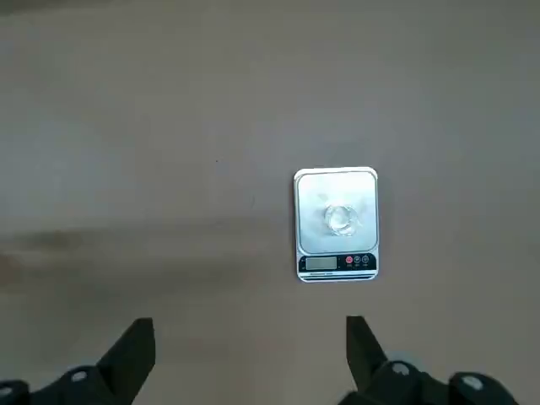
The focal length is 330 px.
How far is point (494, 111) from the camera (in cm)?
58.5
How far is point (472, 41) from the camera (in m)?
0.578
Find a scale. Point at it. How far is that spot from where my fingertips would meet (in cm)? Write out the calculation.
Where the fingertips would meet: pixel (253, 318), depth ~ 15.6 cm
Scale: pixel (314, 240), depth ~ 57.8 cm
Ahead = object depth - fingertip depth = 57.8 - 15.6 = 42.2 cm
Right of the fingertips ~ 8.5 cm
Down from the fingertips ~ 0.9 cm
Total distance = sqrt(ahead**2 + right**2 + down**2) = sqrt(42.2**2 + 8.5**2 + 0.9**2) = 43.1 cm
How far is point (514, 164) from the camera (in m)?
0.590
